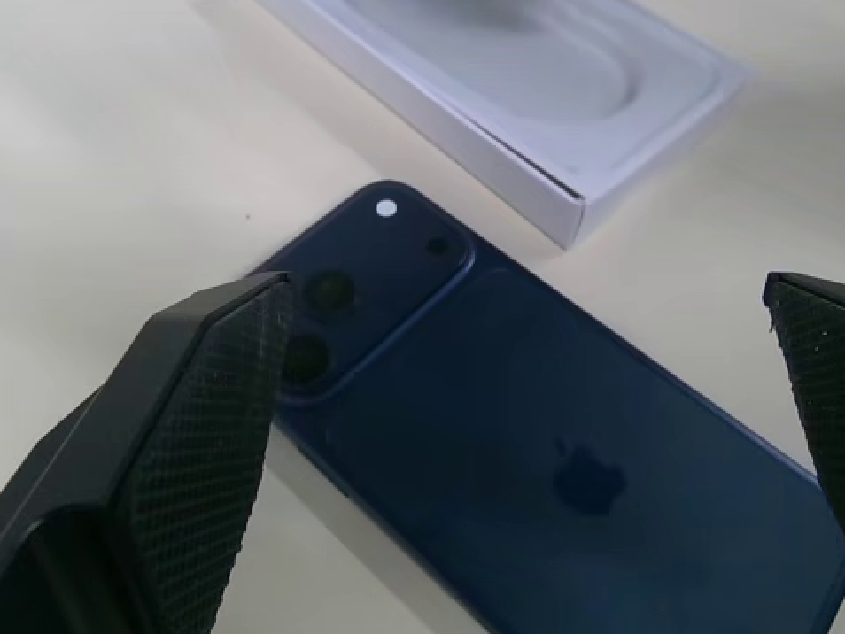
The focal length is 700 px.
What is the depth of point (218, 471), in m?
0.076
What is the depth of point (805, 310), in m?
0.094
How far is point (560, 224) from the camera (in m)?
0.206
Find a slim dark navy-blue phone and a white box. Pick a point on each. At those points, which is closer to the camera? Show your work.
Slim dark navy-blue phone: pixel (583, 500), depth ≈ 16.1 cm
White box: pixel (544, 80), depth ≈ 24.4 cm
Compare the depths: 16.1 < 24.4
Closer: slim dark navy-blue phone
